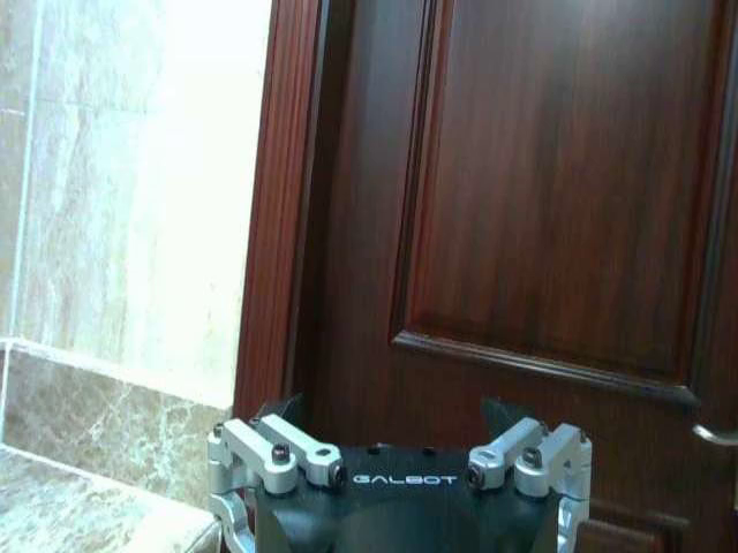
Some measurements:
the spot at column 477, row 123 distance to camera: 22 inches
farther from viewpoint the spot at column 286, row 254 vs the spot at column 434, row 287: The spot at column 434, row 287
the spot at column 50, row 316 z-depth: 22 inches
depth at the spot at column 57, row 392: 21 inches
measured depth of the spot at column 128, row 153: 22 inches
